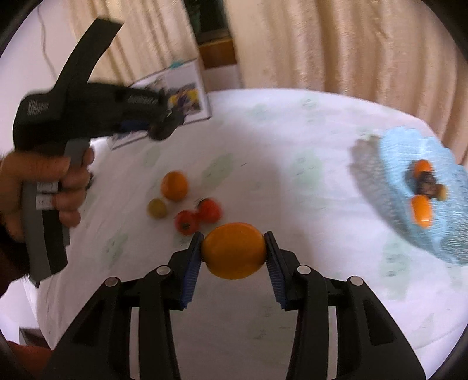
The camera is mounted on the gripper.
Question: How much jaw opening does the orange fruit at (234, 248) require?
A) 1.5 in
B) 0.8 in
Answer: A) 1.5 in

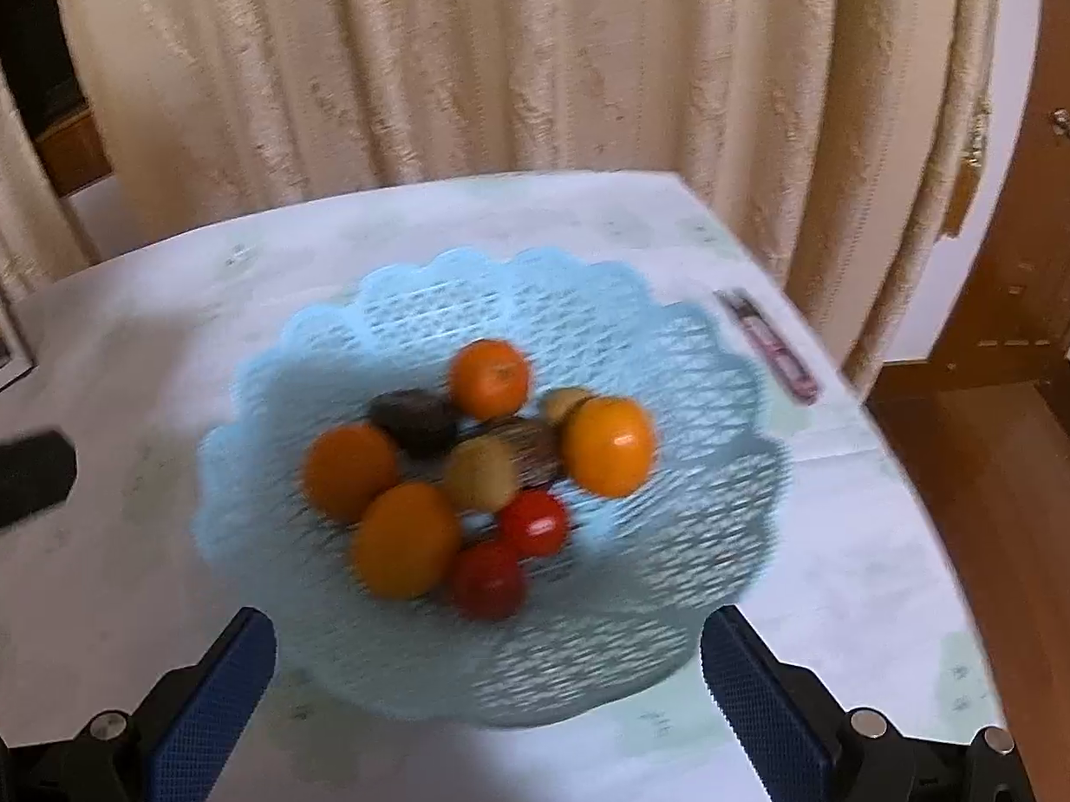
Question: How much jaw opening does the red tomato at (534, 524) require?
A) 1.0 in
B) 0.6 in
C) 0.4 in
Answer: A) 1.0 in

